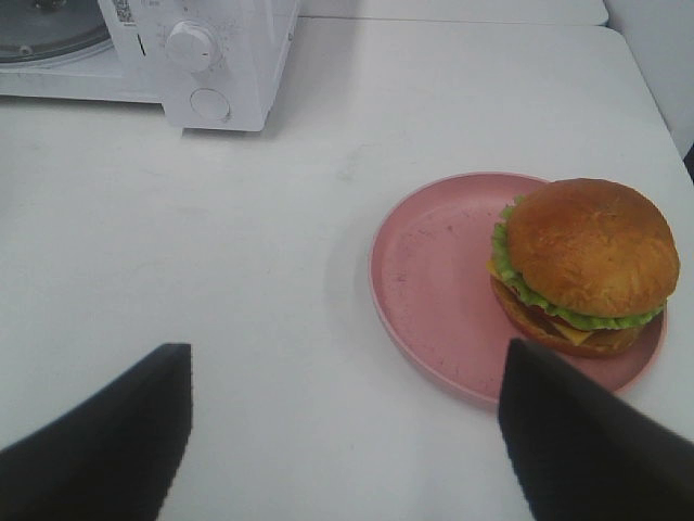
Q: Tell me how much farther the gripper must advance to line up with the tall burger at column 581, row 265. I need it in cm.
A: around 18.8 cm
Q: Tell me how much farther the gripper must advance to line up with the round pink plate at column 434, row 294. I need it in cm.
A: around 26.0 cm
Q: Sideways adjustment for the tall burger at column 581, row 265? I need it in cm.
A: 14.1 cm to the right
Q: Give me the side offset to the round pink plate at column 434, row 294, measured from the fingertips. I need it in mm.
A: 71 mm to the right
